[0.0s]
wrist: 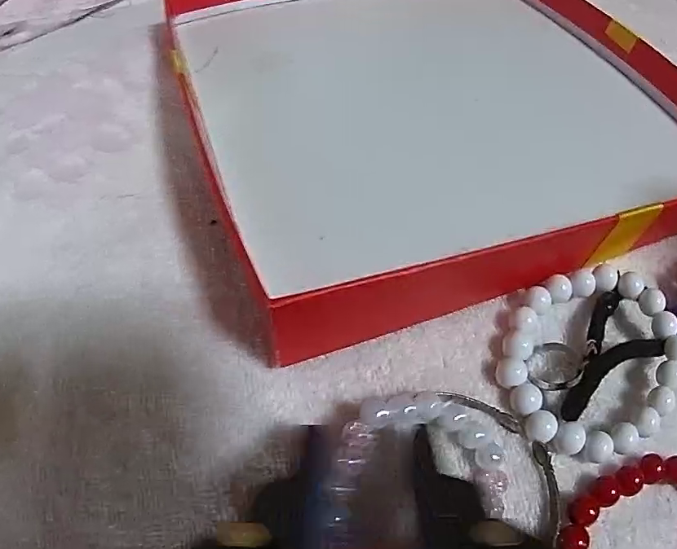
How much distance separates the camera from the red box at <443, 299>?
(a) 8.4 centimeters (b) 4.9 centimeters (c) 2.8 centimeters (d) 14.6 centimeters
(d) 14.6 centimeters
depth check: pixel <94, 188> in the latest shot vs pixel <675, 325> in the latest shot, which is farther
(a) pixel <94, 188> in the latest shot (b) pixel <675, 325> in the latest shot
(a) pixel <94, 188> in the latest shot
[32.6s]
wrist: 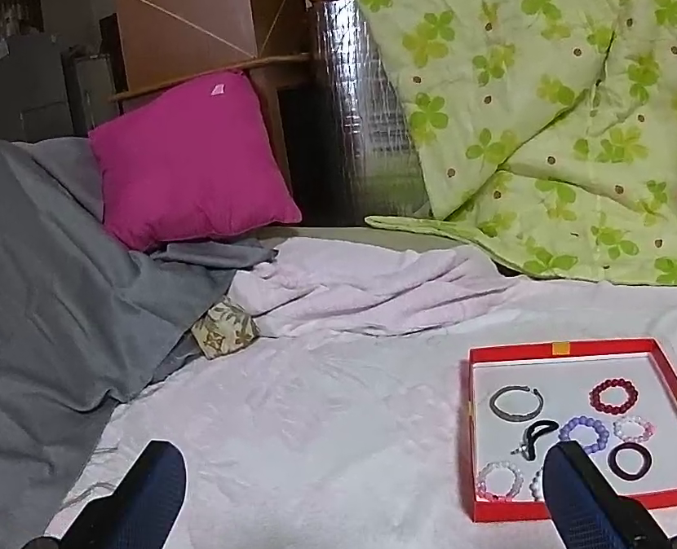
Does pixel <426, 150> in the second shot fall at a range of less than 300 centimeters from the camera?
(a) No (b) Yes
(b) Yes
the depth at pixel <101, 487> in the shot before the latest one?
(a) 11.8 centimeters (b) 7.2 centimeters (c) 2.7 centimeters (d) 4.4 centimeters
(a) 11.8 centimeters
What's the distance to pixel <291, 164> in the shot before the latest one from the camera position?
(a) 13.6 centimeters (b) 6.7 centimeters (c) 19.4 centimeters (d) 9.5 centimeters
(c) 19.4 centimeters
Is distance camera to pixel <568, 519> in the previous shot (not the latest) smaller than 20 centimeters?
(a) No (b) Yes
(b) Yes
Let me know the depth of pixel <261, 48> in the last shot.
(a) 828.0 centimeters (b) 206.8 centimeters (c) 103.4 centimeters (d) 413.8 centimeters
(c) 103.4 centimeters
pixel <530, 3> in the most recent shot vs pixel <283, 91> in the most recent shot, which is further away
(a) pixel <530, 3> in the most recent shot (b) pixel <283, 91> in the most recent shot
(b) pixel <283, 91> in the most recent shot
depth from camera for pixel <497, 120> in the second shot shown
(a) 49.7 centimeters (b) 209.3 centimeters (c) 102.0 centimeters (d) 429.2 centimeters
(c) 102.0 centimeters
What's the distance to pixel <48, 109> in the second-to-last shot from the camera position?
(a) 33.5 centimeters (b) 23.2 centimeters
(b) 23.2 centimeters
